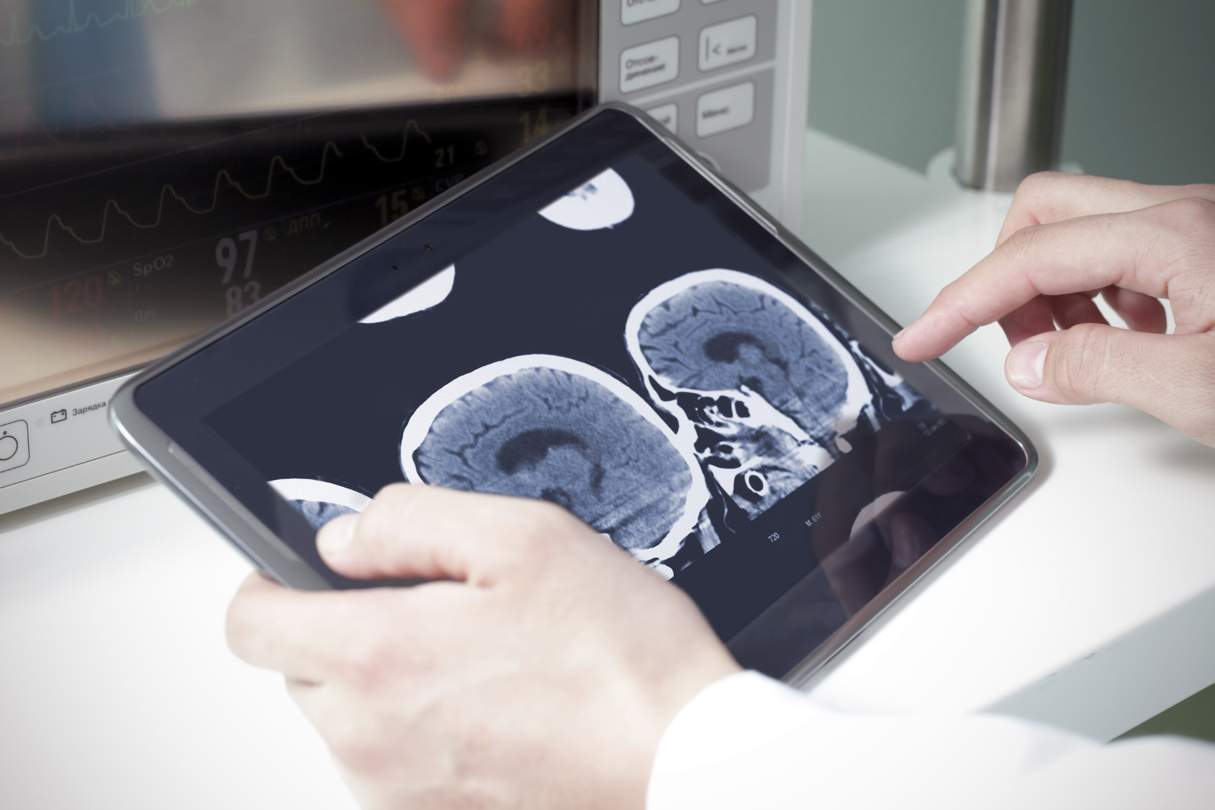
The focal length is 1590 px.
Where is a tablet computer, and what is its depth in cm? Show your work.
Position in the image: (592, 396)
Edge pixels: (140, 374), (1029, 447)
Apparent size = √((1029 − 140)² + (447 − 374)²) = 892 px
Actual size ≈ 27.0 cm
Depth = focal length × actual size / apparent size = 1590 × 27.0 / 892 = 48.1 cm
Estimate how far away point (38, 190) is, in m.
0.466
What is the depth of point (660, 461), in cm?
47.7
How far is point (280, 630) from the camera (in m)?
0.401
